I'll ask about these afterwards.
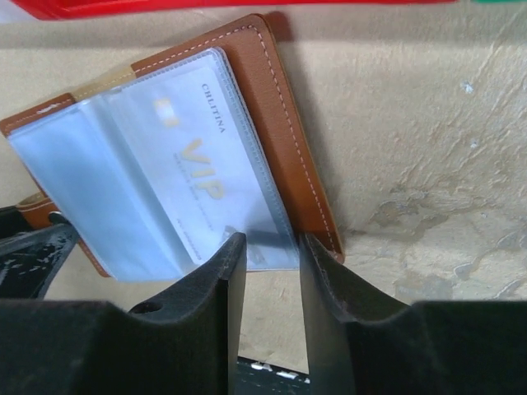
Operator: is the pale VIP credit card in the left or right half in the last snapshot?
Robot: left
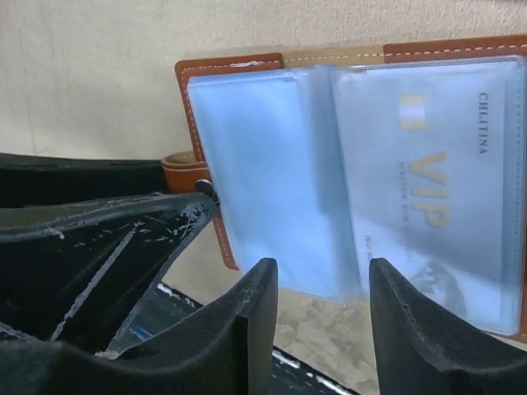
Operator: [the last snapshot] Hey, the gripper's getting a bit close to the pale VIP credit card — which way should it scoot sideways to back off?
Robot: left
